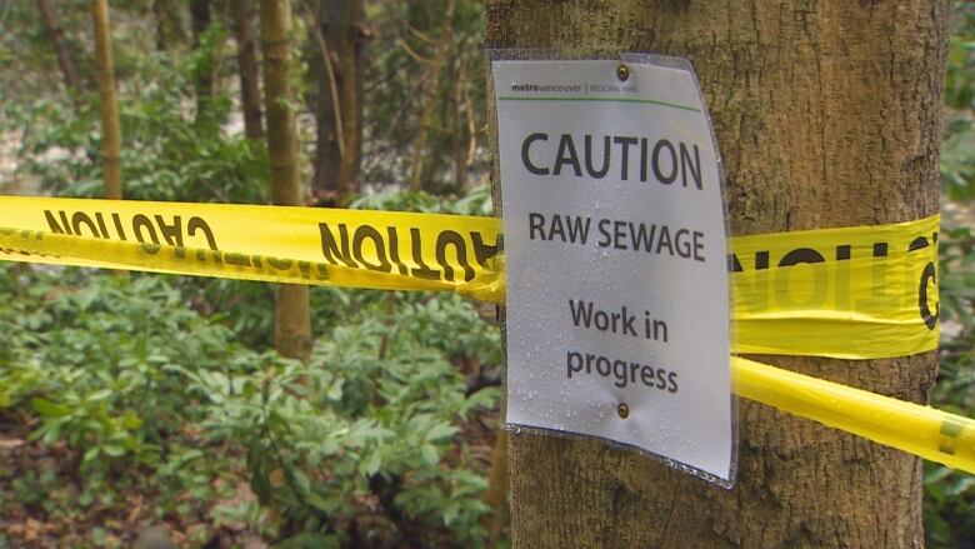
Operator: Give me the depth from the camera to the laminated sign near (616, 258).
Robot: 1.006 m
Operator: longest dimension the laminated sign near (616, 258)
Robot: 0.280 m
